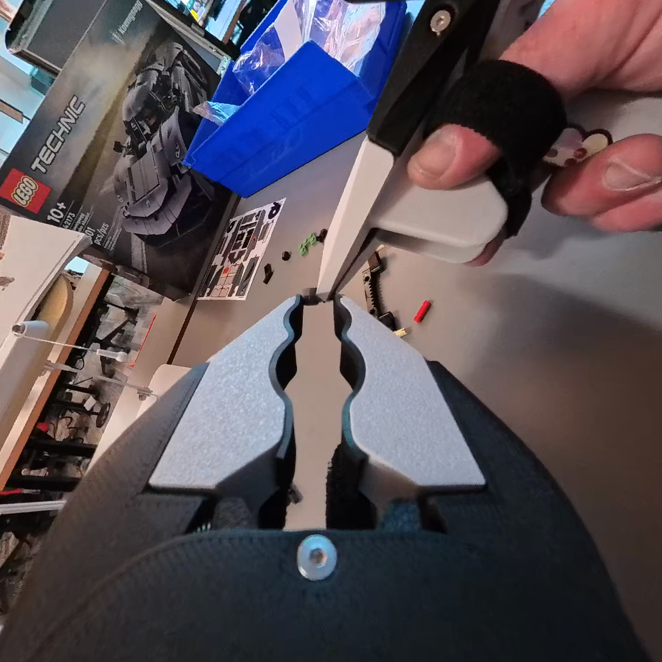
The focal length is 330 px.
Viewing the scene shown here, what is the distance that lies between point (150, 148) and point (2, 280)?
287mm

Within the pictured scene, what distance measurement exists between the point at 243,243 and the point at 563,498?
467 mm

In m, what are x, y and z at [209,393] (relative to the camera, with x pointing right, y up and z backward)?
(-0.032, -0.016, -0.082)

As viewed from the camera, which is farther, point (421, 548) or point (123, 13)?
point (123, 13)

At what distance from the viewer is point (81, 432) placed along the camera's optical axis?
3378 millimetres

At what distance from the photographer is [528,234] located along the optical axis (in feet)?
0.64

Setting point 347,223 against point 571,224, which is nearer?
point 347,223

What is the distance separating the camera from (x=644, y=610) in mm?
117

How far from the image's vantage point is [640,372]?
141 mm

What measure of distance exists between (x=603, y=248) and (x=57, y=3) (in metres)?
0.92

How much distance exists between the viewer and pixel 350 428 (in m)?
0.07

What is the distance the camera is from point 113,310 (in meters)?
4.30

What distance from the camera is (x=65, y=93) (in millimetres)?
415

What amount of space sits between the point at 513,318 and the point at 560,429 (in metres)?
0.06

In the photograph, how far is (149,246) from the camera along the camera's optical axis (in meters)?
0.49

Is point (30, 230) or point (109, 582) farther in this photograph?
point (30, 230)

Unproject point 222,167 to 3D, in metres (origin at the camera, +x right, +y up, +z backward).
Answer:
(-0.158, 0.234, -0.461)

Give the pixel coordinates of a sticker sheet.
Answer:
(245,250)
